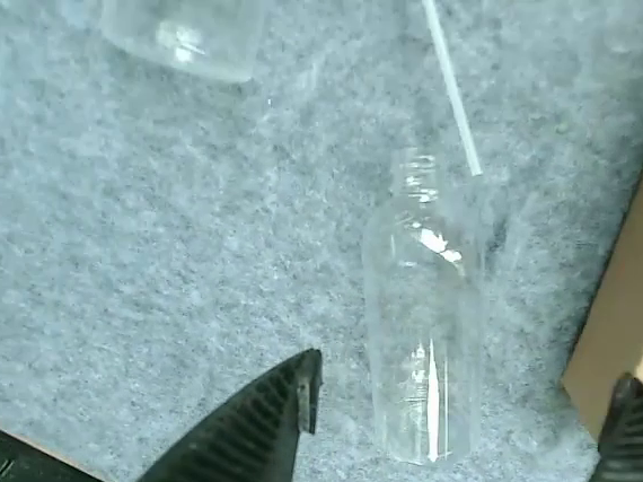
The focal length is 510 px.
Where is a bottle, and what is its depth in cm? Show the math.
Position in the image: (420, 268)
Endpoints: (365, 309), (475, 302)
Size in the image = sqrt((475 - 365)**2 + (309 - 302)**2) = 110 px
True size ~ 4.4 cm
Distance from the camera = focal length * true size / size in the image = 510 * 4.4 / 110 = 20.4 cm
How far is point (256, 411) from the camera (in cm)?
10.3
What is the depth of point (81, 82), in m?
0.171
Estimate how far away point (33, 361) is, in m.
0.217
